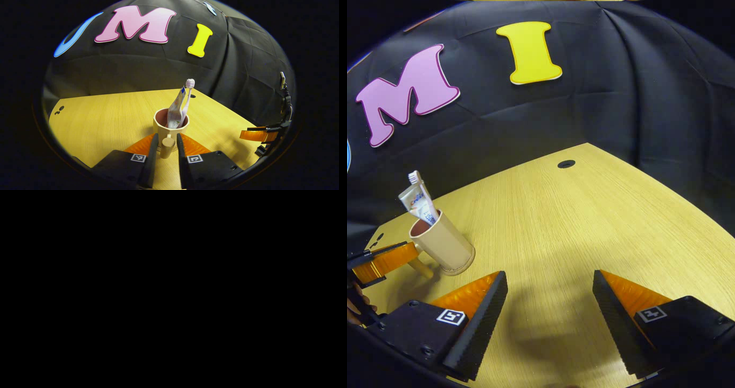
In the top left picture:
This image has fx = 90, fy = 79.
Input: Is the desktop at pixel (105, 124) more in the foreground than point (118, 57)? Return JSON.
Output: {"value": true}
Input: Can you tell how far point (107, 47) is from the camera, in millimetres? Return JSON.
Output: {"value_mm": 236}
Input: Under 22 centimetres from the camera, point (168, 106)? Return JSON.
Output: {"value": false}
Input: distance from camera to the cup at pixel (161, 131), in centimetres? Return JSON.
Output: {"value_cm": 15.0}
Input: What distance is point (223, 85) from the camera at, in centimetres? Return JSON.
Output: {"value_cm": 60.9}
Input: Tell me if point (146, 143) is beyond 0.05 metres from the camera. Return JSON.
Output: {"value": true}
